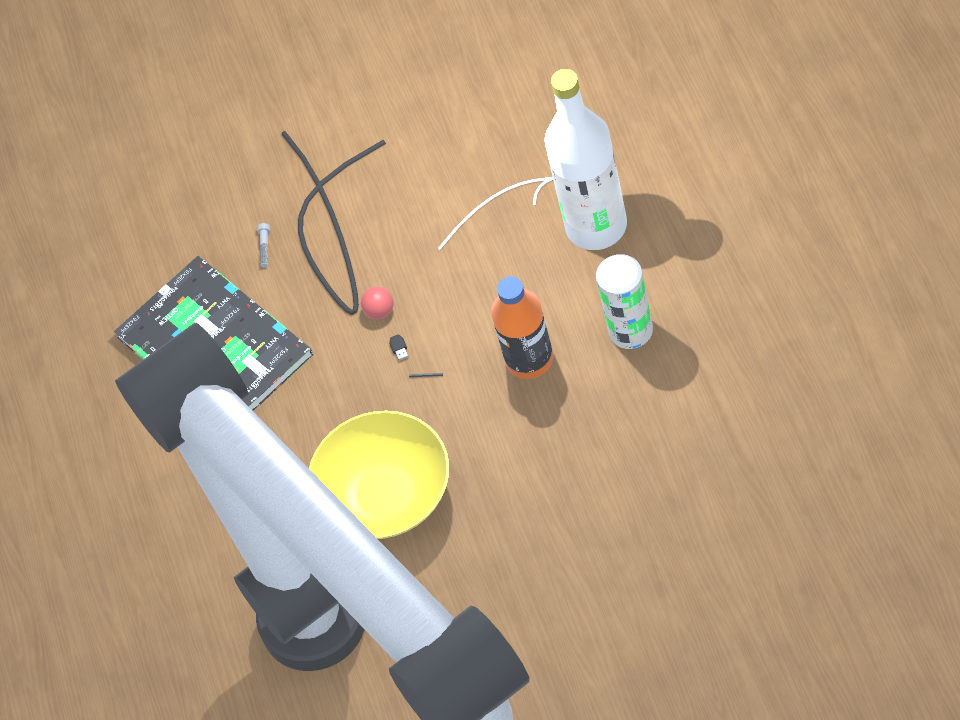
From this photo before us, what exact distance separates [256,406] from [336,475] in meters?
0.15

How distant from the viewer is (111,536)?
3.44 m

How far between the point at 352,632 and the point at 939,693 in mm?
655

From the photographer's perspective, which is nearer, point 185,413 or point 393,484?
point 185,413

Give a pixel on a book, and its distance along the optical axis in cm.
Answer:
[226, 321], 355.4 cm

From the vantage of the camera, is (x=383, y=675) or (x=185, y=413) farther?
(x=383, y=675)

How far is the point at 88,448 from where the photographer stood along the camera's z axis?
351.2cm

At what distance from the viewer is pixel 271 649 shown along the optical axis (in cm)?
330.3

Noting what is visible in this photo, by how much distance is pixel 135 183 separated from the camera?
369.9 cm

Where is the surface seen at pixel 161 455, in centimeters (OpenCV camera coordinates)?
(-38.0, 11.4, 349.1)

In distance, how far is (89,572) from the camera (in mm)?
3426

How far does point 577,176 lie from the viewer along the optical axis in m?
3.41

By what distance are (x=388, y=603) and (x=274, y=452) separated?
0.681 ft

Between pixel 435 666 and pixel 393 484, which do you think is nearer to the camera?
pixel 435 666

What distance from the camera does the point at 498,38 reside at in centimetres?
372.6

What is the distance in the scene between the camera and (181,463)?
348.1 cm

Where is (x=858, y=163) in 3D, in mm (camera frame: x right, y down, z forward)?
(459, -238, 3547)

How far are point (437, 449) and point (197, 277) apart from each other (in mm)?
412
